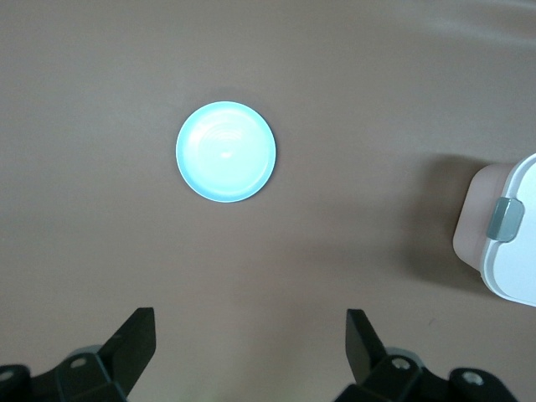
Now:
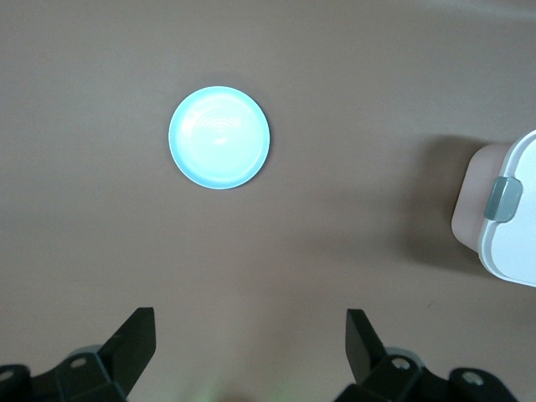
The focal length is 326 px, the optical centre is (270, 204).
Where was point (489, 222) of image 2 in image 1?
[491, 241]
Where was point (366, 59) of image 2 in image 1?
[371, 78]
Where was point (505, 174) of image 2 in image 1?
[507, 195]
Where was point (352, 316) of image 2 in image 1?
on the gripper
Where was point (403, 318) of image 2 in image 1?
[404, 335]
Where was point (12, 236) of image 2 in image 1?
[14, 244]
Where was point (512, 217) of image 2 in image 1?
[514, 237]
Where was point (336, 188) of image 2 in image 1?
[339, 203]
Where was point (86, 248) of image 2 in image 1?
[89, 257]
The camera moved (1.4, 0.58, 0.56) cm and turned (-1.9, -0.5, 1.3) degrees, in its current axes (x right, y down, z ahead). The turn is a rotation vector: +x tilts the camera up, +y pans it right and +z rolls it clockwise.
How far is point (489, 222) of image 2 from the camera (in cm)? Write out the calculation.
In image 1: (491, 241)
Lens distortion: small
Without the rotation = (491, 241) rotated by (1.9, 0.5, -1.3) degrees = (495, 225)
Disparity in x = 495 - 489 = 6 px, too small to triangulate
Depth ~ 48.3 cm
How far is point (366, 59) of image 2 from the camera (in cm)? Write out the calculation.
In image 1: (371, 78)
Lens distortion: small
Without the rotation = (371, 78) rotated by (1.9, 0.5, -1.3) degrees = (372, 63)
Disparity in x = 372 - 366 = 6 px, too small to triangulate
Depth ~ 58.6 cm
